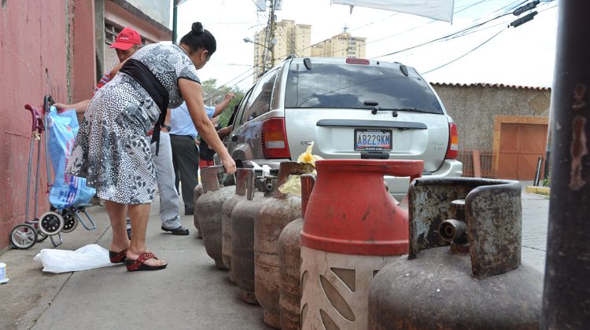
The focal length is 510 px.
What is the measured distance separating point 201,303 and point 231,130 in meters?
4.89

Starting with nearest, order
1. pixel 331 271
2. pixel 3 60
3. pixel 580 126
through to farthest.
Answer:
pixel 580 126
pixel 331 271
pixel 3 60

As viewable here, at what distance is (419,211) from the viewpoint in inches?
66.8

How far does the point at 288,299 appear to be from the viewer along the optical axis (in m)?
2.50

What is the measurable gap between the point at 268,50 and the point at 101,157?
3289cm

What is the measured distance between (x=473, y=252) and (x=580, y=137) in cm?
70

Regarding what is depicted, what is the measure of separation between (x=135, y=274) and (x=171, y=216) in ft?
6.27

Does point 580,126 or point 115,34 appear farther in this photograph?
point 115,34

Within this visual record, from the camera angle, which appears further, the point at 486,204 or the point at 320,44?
the point at 320,44

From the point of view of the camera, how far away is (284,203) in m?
2.84

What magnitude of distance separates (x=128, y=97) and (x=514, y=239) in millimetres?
3122

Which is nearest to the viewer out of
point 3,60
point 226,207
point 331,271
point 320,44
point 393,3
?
point 331,271

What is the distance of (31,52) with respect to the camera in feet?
19.0

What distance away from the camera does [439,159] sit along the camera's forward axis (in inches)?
210

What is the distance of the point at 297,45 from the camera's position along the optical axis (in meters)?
50.1

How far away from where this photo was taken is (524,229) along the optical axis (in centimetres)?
664

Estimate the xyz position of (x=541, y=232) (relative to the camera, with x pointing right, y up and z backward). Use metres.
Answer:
(3.10, -0.85, -6.43)

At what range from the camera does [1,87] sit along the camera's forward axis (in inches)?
180

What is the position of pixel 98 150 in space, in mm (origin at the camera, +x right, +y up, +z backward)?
(-1489, 110, -3877)

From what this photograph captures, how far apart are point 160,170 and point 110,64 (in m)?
6.12

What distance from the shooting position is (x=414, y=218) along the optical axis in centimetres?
169

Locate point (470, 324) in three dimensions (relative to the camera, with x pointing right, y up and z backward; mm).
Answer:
(469, -429, -1371)

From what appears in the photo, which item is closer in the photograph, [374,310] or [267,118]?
[374,310]
